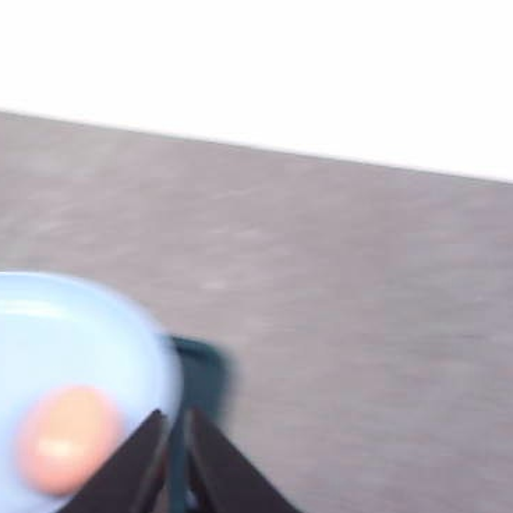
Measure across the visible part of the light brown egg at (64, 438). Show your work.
Real size ≈ 5.4 cm
Edges: (26, 478), (106, 397)
Size in pixels = √((106 − 26)² + (478 − 397)²) = 114 px
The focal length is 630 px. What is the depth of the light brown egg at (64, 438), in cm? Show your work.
Depth = focal length × real size ÷ size in pixels = 630 × 5.4 ÷ 114 = 29.8 cm
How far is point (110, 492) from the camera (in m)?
0.09
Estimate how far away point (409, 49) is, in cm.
62.1
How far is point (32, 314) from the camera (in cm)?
41.0
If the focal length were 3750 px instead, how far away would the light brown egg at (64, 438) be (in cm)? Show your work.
Depth = focal length × real size ÷ size in pixels = 3750 × 5.4 ÷ 114 = 177.6 cm
